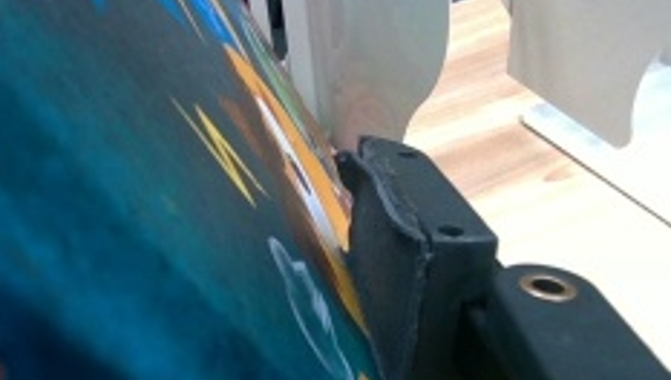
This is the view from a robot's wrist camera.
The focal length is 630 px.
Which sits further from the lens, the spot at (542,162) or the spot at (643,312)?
the spot at (542,162)

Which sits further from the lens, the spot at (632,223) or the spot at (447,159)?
the spot at (447,159)

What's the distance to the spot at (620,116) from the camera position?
10.7 inches

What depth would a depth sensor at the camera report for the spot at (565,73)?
11.3 inches

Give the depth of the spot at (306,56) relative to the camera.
10.7 inches

